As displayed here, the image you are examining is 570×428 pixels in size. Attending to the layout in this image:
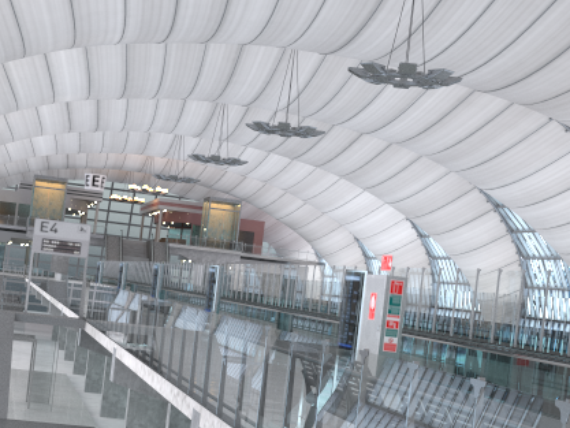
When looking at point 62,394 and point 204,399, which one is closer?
point 204,399

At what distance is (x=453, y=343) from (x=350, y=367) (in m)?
11.1

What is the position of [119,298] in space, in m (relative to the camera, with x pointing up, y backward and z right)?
(-1.68, -23.84, -3.28)

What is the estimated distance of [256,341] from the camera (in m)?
11.3

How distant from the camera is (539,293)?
20.0m

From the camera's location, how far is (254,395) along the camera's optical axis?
36.3ft

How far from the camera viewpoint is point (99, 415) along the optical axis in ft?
175

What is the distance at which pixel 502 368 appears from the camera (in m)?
17.3

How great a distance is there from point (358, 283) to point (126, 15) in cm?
2922

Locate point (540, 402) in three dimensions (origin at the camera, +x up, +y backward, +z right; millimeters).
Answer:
(-845, -5488, 1137)

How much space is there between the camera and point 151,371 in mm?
18186

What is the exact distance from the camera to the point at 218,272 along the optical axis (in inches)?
1326

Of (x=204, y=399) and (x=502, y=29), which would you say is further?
(x=502, y=29)

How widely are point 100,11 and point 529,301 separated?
2992cm

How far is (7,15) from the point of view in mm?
45010

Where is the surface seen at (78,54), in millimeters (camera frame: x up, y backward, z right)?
(8251, -62340, -10663)

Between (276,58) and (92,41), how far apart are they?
53.2ft

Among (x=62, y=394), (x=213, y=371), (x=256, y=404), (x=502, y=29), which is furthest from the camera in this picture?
(x=62, y=394)

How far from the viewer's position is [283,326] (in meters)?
30.2

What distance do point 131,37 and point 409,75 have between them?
13393 mm

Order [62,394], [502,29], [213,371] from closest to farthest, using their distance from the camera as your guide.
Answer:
[213,371]
[502,29]
[62,394]

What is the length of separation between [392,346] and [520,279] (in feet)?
10.5
